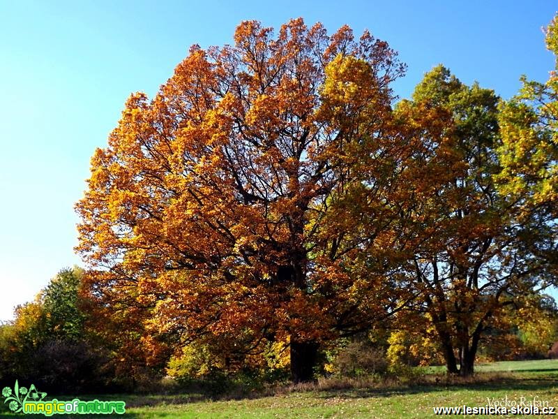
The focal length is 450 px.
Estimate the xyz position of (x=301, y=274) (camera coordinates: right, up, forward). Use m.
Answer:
(1.00, -2.88, 19.80)

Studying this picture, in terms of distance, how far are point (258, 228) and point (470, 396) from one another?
977cm

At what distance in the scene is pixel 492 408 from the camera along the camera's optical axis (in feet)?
40.4

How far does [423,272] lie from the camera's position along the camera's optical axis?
25.1 m

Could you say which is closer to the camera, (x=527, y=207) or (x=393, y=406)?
(x=393, y=406)

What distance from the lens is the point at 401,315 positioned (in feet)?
66.8

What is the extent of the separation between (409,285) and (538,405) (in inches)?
302

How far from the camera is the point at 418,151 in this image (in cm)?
2069

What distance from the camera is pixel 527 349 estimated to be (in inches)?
1150

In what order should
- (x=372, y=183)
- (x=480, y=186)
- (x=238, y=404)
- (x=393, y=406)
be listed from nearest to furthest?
(x=393, y=406), (x=238, y=404), (x=372, y=183), (x=480, y=186)

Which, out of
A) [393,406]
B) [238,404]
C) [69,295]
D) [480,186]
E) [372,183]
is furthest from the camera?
[69,295]

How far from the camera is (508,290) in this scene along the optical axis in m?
24.3

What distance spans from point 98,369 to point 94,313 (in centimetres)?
583

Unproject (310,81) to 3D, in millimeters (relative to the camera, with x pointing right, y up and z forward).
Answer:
(1566, 6457, 22625)

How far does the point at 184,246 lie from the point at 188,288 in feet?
5.91

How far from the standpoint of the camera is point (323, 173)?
68.1 feet

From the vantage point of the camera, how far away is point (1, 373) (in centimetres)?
2734

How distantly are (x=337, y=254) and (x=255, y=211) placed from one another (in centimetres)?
462

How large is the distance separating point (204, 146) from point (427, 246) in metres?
10.2

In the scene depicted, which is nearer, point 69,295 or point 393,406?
point 393,406

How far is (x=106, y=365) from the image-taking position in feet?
80.8

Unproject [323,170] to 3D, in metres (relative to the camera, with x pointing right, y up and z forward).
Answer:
(2.07, 1.78, 20.64)
